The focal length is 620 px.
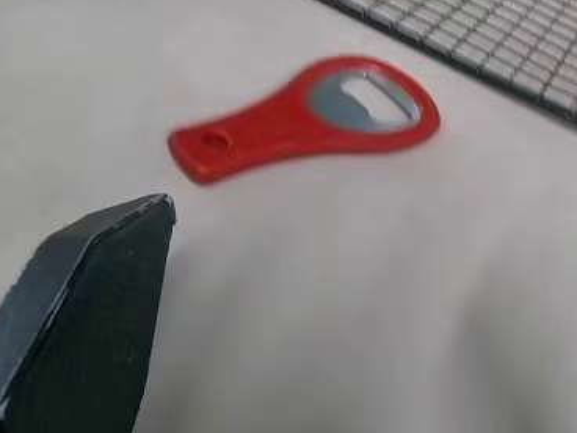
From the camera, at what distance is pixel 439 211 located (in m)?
0.176

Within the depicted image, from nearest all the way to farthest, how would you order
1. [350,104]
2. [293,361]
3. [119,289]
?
[119,289] < [293,361] < [350,104]

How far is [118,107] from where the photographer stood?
0.576 feet

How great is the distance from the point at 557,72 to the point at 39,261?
0.775ft

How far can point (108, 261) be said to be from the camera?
0.079 m

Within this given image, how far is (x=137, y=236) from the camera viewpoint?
0.089 metres

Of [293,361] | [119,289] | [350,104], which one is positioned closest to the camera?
[119,289]

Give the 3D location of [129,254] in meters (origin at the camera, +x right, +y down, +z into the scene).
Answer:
(-0.021, 0.005, 0.086)

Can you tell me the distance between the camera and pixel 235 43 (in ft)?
0.689

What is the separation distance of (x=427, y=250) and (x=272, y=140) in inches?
2.09

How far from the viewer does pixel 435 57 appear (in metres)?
0.234

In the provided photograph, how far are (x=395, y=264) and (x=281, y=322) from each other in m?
0.036

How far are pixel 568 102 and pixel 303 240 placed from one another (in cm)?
14.3

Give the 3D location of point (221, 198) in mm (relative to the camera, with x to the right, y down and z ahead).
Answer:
(-17, -5, 162)

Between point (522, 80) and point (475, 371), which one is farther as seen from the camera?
point (522, 80)

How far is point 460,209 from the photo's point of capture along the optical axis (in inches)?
7.02

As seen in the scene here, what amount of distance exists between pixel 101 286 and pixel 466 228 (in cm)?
12.0

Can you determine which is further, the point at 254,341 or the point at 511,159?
the point at 511,159

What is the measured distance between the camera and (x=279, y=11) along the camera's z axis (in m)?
0.230

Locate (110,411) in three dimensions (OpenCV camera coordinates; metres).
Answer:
(-0.021, 0.023, 0.079)

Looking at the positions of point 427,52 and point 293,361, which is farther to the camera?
point 427,52

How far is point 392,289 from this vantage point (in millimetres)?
153

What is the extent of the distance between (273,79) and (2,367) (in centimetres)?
15.2
